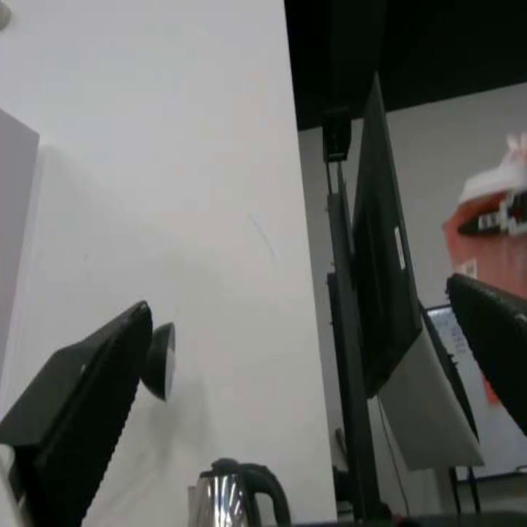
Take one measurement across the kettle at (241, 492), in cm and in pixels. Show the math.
Real span ≈ 19.1 cm
Edge pixels: (190, 492), (284, 492)
Apparent span = 284 − 190 = 94 px
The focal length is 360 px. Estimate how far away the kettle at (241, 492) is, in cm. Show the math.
Depth = focal length × real span / apparent span = 360 × 19.1 / 94 = 73.1 cm
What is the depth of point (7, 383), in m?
0.959
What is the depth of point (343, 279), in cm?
102.1
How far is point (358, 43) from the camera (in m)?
2.757
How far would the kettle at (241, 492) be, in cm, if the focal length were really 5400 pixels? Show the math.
Depth = focal length × real span / apparent span = 5400 × 19.1 / 94 = 1097.2 cm
